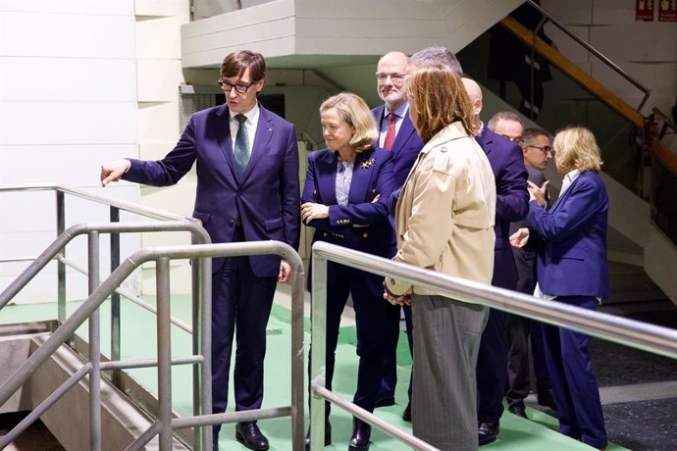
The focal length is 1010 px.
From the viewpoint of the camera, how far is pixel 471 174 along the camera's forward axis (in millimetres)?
3172

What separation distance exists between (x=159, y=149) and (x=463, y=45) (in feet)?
8.97

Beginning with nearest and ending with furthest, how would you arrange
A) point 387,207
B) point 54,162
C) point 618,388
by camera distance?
1. point 387,207
2. point 618,388
3. point 54,162

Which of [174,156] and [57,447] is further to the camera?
[57,447]

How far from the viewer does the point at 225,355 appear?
4.21 m

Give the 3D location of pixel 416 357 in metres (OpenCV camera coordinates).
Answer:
(0.22, 0.37, 2.81)

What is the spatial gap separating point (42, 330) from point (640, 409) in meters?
3.64

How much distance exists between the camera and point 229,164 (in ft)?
13.9

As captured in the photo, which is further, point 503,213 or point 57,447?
point 57,447

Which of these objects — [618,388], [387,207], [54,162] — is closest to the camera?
[387,207]

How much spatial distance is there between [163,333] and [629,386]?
364 cm

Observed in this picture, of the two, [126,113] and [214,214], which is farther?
[126,113]

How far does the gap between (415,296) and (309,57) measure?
11.9 feet

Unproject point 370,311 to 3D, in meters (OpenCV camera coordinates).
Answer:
(0.13, 0.35, 4.14)

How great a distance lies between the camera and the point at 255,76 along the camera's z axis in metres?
4.17

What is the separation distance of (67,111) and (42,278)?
4.20 feet

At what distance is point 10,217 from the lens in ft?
24.6

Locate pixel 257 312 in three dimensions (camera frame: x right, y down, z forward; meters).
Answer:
(-0.34, 0.37, 4.25)

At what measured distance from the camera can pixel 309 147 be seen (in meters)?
8.36

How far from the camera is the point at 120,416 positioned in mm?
4395

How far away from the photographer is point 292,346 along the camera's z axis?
324cm

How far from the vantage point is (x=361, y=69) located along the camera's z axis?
6.98 m

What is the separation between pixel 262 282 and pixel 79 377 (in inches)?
33.9
